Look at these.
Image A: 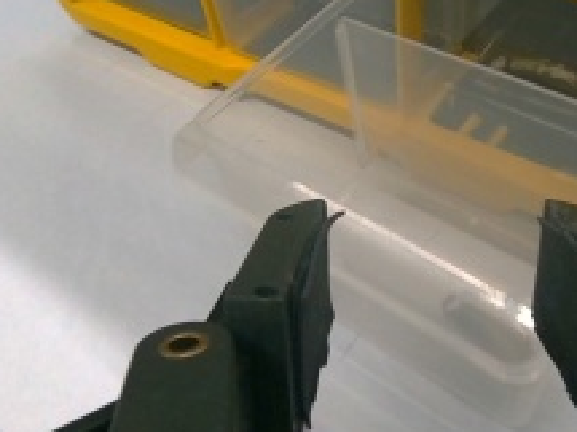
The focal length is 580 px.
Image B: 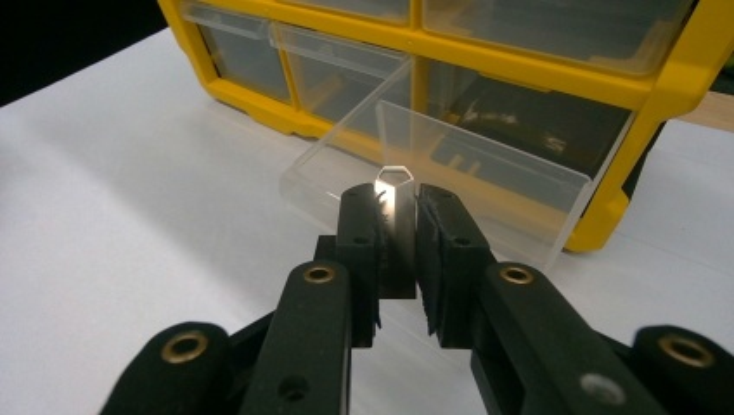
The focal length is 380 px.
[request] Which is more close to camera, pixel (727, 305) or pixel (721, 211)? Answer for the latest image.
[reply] pixel (727, 305)
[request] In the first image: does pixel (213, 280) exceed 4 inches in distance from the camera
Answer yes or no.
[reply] yes
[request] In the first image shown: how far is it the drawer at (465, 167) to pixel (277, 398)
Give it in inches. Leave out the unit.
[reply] 6.0
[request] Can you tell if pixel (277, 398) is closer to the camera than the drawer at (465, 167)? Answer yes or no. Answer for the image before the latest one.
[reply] yes
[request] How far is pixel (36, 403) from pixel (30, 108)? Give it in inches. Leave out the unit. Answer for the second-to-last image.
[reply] 7.6
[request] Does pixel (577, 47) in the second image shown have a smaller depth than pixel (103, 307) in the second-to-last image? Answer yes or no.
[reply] yes
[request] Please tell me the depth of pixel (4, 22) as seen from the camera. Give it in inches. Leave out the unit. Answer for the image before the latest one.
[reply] 17.3
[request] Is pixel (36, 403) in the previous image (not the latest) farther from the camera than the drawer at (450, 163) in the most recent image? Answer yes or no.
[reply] yes
